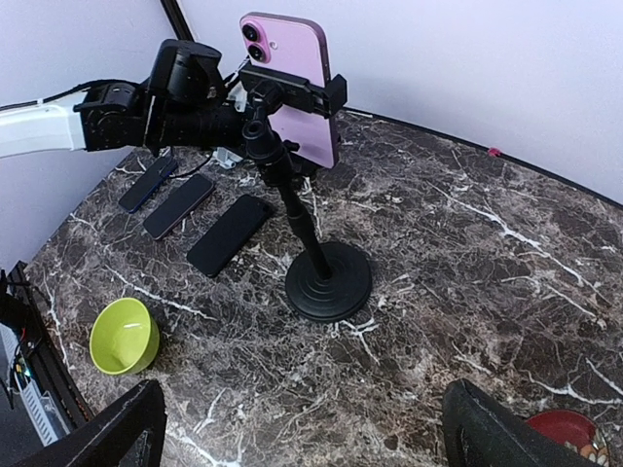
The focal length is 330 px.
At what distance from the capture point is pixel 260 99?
0.229 meters

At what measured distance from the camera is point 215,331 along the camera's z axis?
1.392ft

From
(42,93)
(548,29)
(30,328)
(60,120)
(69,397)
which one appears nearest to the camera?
(60,120)

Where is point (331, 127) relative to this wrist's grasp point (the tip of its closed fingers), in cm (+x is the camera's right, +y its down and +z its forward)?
(2.3, -13.6, 16.0)

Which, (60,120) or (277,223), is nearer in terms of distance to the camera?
(60,120)

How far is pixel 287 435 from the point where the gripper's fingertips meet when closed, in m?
0.291

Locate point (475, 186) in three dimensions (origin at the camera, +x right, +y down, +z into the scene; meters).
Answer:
(0.266, -0.074, 0.463)

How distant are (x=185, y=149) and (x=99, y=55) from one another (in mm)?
344

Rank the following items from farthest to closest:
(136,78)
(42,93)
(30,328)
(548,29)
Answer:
(136,78)
(42,93)
(30,328)
(548,29)

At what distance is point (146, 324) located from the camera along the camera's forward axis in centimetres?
43.0

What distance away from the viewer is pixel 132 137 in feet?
1.072

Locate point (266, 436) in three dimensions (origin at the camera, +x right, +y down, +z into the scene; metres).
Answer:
(-0.041, 0.229, 0.330)

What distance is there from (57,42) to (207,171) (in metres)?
0.494

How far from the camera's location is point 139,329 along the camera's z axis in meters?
0.435

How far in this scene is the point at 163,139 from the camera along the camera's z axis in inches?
13.80

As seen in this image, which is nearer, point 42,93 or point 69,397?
point 69,397

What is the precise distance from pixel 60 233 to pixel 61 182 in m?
0.133

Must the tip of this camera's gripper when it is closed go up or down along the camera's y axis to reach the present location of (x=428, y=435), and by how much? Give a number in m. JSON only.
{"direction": "down", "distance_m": 0.161}

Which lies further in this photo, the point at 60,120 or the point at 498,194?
the point at 498,194

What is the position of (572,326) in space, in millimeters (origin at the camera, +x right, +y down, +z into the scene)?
(336, 114, 309)

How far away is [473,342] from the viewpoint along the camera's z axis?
33.8 cm

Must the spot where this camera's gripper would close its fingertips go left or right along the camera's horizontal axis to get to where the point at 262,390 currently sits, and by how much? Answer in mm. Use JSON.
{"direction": "left", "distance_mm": 48}

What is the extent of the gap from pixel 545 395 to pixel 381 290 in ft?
0.806

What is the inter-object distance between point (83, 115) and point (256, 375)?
0.357 m

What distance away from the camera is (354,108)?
66.2 cm

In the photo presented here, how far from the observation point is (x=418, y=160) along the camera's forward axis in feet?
1.705

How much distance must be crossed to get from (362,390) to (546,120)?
1.574ft
